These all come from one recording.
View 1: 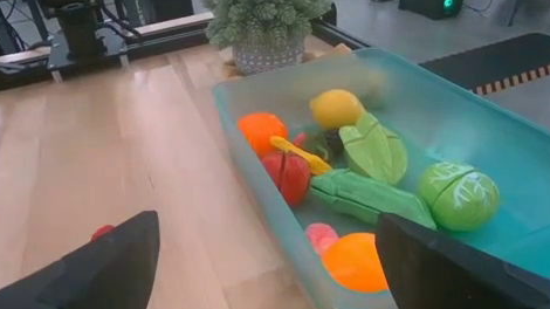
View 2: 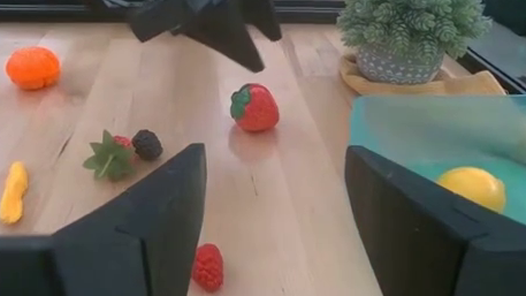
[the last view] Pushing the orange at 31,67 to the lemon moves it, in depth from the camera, closer
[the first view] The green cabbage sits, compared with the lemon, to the right in the photo.
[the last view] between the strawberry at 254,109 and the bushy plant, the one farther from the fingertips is the bushy plant.
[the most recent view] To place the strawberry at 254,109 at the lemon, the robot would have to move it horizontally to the right in the image.
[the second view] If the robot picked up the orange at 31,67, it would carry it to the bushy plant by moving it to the right in the frame.
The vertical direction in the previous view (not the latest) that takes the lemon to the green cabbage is down.
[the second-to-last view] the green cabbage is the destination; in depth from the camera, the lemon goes closer
